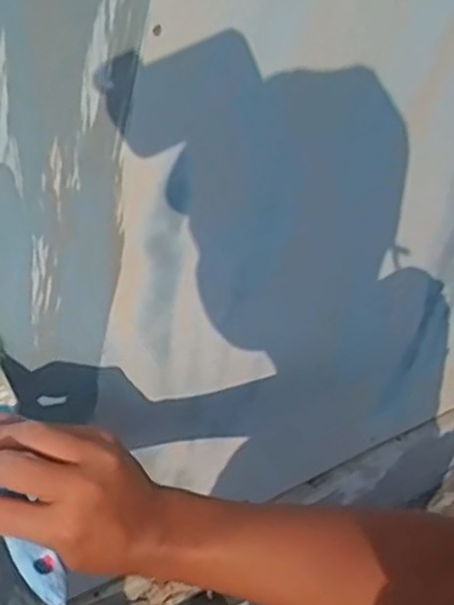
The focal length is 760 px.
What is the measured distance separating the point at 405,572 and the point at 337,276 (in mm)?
338

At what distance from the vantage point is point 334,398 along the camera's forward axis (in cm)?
86.1

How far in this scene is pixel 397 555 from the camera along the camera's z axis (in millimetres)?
448

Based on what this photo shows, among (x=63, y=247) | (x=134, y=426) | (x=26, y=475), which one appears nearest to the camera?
(x=26, y=475)

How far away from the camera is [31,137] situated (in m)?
0.436

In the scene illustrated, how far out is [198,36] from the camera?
465mm

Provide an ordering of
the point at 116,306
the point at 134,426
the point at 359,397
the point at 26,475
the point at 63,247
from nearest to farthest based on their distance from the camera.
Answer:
1. the point at 26,475
2. the point at 63,247
3. the point at 116,306
4. the point at 134,426
5. the point at 359,397

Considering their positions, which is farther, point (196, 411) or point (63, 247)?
point (196, 411)

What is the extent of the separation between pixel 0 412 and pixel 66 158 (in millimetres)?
164

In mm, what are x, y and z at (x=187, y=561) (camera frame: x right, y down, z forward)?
(-25, 165, 469)

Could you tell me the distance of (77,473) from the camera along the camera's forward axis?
430 mm

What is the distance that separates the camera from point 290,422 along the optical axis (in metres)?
0.858

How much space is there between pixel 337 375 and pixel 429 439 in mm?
305

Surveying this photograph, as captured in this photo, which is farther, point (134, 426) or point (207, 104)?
point (134, 426)

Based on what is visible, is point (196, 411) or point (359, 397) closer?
point (196, 411)

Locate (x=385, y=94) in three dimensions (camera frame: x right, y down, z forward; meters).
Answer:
(0.119, -0.157, 0.600)

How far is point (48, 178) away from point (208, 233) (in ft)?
0.489

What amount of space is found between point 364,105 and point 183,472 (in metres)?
0.389

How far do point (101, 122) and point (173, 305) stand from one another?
0.592ft

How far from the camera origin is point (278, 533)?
465 millimetres

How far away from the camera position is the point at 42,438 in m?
0.434

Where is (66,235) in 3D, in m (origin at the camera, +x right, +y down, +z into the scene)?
(-0.105, -0.044, 0.492)

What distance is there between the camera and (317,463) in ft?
3.014
